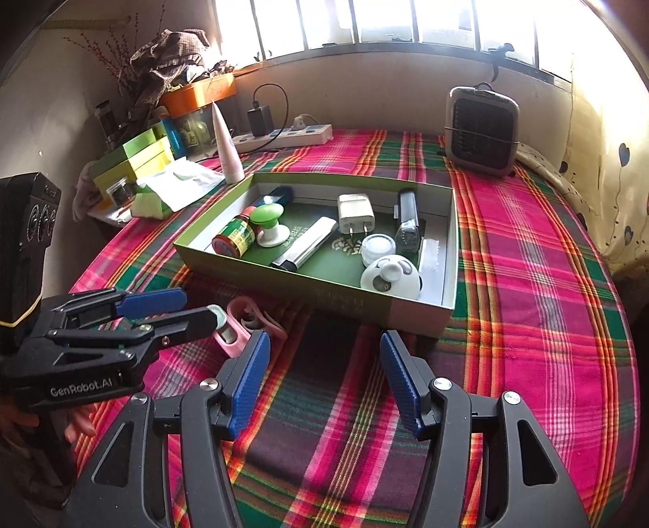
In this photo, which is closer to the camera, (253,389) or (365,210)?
(253,389)

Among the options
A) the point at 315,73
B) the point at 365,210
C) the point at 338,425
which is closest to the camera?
the point at 338,425

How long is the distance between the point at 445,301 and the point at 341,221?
118 millimetres

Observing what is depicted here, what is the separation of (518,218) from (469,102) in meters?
0.181

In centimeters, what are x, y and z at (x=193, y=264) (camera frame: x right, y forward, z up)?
(-12.6, 22.1, 0.8)

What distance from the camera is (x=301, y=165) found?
0.370m

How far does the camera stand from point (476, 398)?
6.9 cm

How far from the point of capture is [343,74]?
0.462 m

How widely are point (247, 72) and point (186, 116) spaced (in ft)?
0.727

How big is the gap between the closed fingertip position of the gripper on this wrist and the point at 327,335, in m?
0.039

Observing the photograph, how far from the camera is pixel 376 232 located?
233 millimetres

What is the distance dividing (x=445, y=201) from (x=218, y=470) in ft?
0.867

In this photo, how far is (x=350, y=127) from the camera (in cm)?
55.1

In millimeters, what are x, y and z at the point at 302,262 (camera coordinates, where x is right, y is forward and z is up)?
(-17, 210, 9)

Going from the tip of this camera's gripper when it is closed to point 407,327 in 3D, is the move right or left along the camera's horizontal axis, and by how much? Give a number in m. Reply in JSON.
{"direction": "right", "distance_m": 0.055}

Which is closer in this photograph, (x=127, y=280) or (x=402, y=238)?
(x=402, y=238)

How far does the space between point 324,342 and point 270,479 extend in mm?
98

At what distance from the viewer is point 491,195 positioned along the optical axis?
268 millimetres

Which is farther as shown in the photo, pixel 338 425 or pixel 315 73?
pixel 315 73

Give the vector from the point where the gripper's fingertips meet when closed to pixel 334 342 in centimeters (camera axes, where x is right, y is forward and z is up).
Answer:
(0.7, 3.4, -1.0)

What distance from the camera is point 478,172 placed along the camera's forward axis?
0.313 meters

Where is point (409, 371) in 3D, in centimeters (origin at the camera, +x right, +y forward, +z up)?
(3.2, 8.3, -3.6)

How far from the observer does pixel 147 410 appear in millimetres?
56

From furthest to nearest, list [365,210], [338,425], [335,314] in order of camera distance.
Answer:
[365,210] > [335,314] > [338,425]

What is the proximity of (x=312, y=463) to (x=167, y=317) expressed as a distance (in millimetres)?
115

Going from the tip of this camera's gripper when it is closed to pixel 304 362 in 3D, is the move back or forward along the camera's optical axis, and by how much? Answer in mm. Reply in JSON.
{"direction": "forward", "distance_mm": 27}

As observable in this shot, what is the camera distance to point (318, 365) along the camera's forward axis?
0.154m
